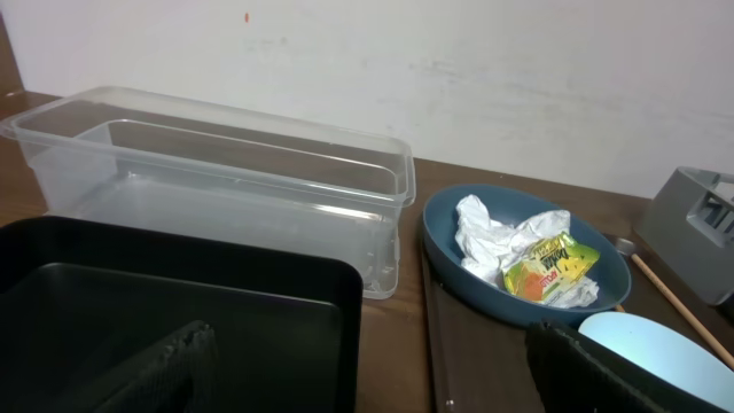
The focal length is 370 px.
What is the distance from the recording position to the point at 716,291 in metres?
0.401

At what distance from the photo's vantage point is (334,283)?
1.009 feet

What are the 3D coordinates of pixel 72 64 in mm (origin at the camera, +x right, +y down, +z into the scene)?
(-455, -218, 564)

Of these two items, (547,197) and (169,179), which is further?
(547,197)

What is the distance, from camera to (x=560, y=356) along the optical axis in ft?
0.261

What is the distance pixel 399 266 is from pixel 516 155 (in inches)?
13.63

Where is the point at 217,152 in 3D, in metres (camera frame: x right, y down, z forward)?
(-0.171, -0.062, 0.417)

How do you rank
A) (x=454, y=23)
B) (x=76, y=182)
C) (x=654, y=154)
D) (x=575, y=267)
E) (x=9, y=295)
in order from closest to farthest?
1. (x=9, y=295)
2. (x=76, y=182)
3. (x=575, y=267)
4. (x=454, y=23)
5. (x=654, y=154)

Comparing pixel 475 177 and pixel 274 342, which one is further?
pixel 475 177

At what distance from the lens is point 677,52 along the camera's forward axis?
0.527 meters

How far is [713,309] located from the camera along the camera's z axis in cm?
40.3

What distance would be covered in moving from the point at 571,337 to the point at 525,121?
567 millimetres

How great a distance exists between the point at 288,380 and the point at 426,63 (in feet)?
1.510

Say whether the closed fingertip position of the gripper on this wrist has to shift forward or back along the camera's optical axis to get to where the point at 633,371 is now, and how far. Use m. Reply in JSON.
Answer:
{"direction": "back", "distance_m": 0.031}

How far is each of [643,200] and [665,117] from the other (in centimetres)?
14.3

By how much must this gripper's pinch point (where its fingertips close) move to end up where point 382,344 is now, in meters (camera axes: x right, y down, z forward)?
(0.011, 0.075, 0.198)

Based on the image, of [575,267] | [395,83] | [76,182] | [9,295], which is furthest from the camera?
[395,83]

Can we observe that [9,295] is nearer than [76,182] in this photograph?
Yes

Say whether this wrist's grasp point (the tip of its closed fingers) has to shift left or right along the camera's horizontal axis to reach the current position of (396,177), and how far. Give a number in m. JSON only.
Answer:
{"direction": "right", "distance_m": 0.028}

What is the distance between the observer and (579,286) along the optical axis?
358 mm

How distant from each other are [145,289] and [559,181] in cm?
61.6

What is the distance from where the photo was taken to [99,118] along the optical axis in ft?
1.235

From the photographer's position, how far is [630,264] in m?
0.451

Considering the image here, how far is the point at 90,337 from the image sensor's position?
253 mm

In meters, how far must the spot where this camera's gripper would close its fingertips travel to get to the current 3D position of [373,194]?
0.195

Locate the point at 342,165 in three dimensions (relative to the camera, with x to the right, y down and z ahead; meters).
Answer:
(-0.030, -0.046, 0.410)

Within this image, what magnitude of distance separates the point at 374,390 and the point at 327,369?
3.6 centimetres
